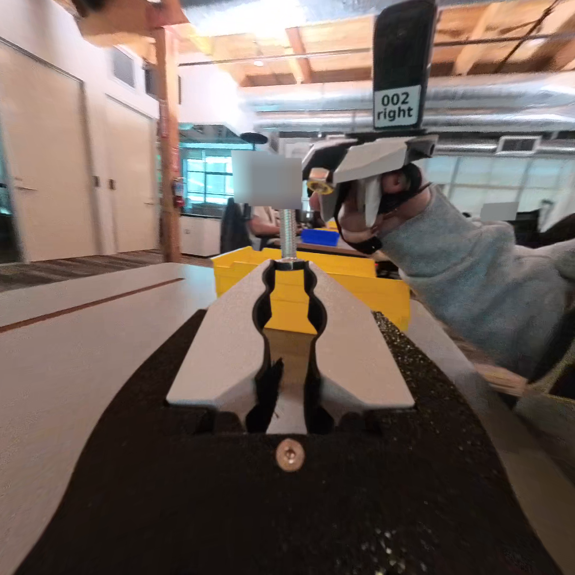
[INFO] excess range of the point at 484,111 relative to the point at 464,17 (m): 1.0
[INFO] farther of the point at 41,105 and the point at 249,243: point at 41,105
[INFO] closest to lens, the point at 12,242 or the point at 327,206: point at 327,206
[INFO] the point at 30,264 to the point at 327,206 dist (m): 4.3
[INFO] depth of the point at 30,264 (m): 3.0
